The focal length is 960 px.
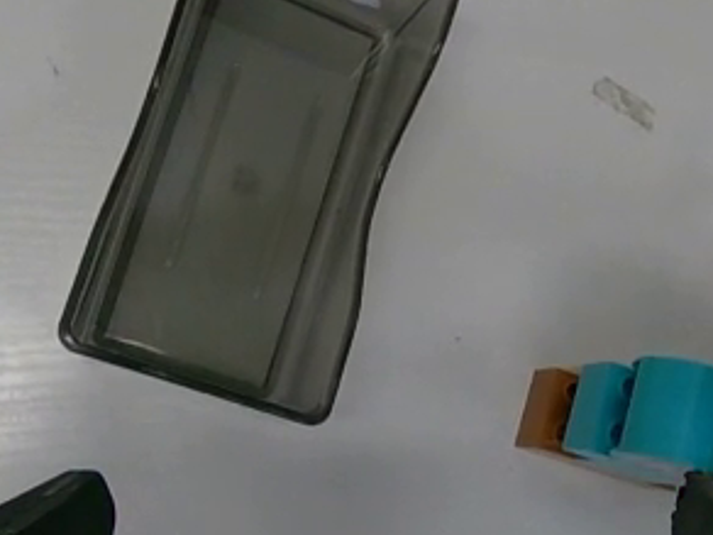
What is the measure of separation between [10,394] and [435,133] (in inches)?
7.09

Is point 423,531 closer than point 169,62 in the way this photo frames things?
No

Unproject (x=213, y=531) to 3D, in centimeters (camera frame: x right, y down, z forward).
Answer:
(-5.0, 9.2, 32.8)

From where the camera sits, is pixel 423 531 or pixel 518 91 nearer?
pixel 423 531

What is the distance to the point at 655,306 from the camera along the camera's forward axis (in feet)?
1.28

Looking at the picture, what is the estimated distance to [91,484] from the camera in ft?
0.45

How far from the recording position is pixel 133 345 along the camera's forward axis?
0.33 m

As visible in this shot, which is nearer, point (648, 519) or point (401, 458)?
point (401, 458)

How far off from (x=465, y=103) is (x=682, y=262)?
11.2 centimetres

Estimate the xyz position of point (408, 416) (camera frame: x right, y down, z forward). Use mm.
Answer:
(20, 56, 353)

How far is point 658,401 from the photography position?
28.7 cm

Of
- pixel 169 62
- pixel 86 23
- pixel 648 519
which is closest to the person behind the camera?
pixel 169 62

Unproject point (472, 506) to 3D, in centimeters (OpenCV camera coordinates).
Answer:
(4.4, 9.1, 35.5)

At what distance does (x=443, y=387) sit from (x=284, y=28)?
5.65 inches

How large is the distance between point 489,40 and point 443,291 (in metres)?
0.10

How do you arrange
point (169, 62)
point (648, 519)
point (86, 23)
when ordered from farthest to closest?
point (648, 519) > point (86, 23) > point (169, 62)

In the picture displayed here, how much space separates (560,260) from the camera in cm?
38.0

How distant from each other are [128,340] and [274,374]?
0.05 m

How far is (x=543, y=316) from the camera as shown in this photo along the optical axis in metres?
0.38

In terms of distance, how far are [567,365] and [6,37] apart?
0.23 metres

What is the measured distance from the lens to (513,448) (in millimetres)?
363

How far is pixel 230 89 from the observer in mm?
354

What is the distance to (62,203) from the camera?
332mm
